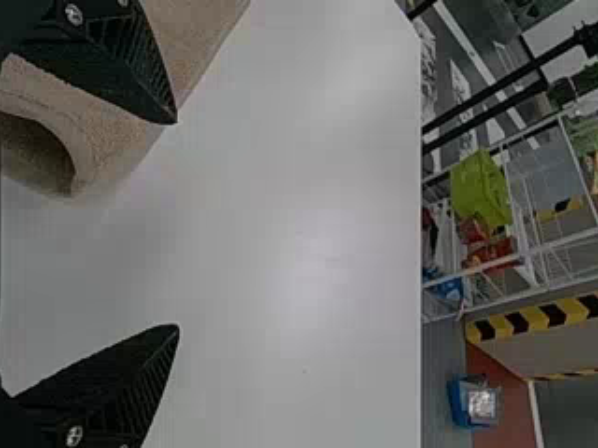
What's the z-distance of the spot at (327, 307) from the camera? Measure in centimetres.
Close to 41.1 centimetres.
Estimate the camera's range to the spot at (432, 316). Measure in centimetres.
It's about 186.8 centimetres away.
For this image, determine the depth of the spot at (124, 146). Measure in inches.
The depth is 12.5 inches.
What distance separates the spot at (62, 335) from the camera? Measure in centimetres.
Maybe 25.2 centimetres.
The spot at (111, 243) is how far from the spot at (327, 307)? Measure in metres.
roughly 0.211 metres
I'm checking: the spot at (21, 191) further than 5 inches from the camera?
yes
